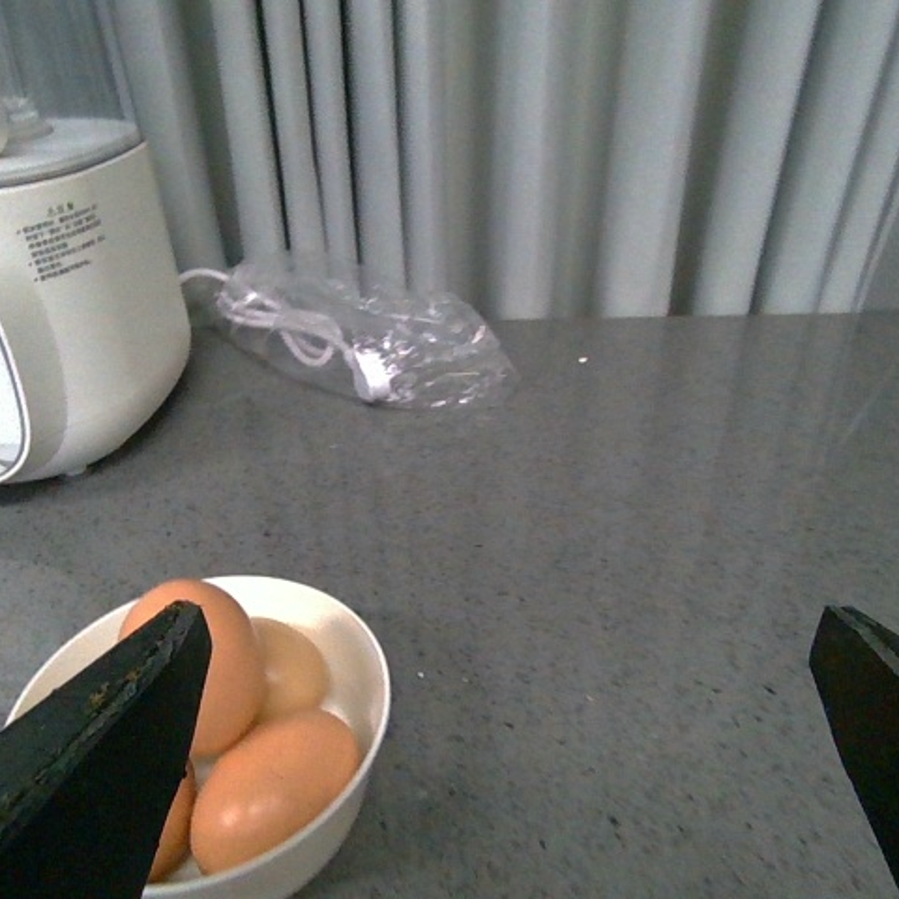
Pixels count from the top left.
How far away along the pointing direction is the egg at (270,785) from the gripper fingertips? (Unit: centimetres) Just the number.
6.2

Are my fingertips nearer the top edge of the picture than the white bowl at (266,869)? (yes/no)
yes

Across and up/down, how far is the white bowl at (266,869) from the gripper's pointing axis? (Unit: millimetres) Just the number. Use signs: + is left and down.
53, 123

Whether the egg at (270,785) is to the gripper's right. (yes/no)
no

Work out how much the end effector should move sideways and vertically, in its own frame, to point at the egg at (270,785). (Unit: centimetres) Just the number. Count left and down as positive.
5.6, 11.9

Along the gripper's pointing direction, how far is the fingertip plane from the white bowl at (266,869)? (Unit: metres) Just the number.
0.039

